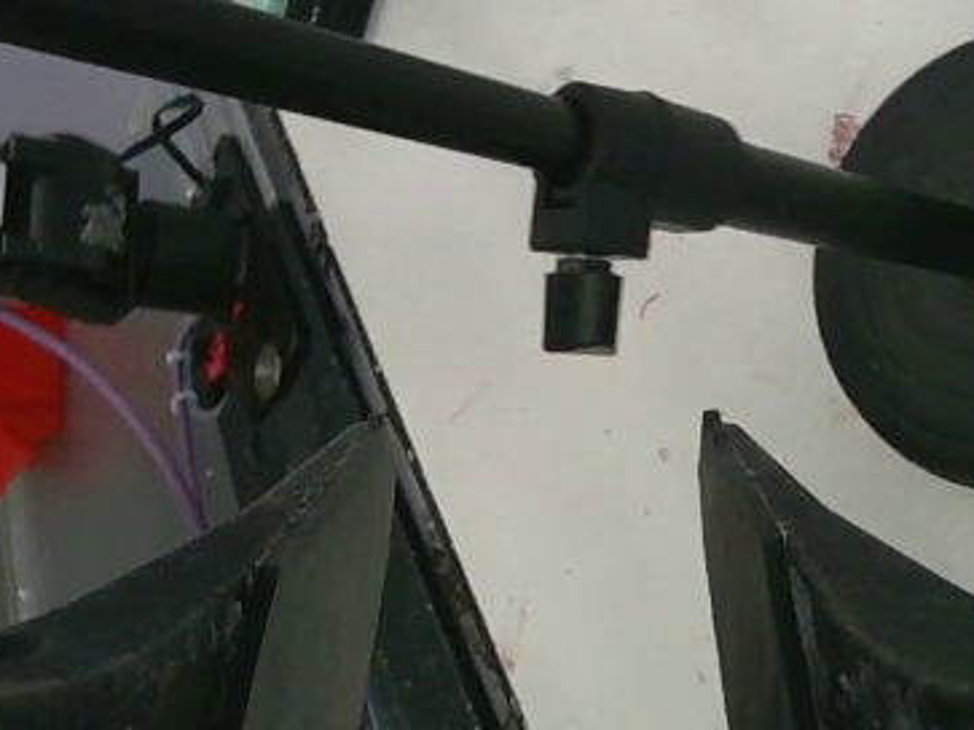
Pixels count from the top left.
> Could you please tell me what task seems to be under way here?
The gripper seems to be approaching the clamp-like fitting on the black rod, perhaps to grasp or turn its small cylindrical piece.
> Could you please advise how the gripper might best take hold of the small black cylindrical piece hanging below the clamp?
Gently, by its opposite sides.
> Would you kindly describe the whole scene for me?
A long black rod with a clamp-like fitting runs across the view above a pale, lightly marked surface, with two dark gripper fingers reaching in from below. A round black object is at the right. On the left, beyond a dark edge, there are black fittings, a purple cable and something bright red.
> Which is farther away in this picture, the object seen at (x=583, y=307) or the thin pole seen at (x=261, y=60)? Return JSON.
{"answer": "object seen at (x=583, y=307)"}
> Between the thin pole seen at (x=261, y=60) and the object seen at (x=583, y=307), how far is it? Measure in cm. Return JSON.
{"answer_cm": 6.1}
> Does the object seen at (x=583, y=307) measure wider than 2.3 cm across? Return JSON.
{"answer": false}
